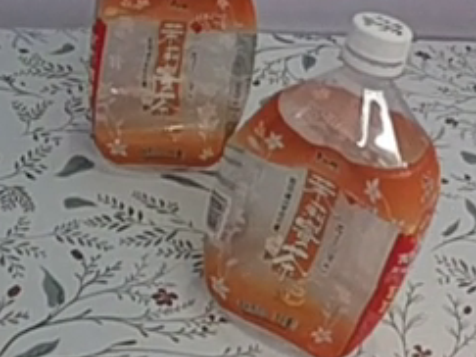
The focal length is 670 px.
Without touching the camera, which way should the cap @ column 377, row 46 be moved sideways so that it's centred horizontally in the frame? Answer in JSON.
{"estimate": "left"}
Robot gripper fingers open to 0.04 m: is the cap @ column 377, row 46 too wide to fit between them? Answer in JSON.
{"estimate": false}
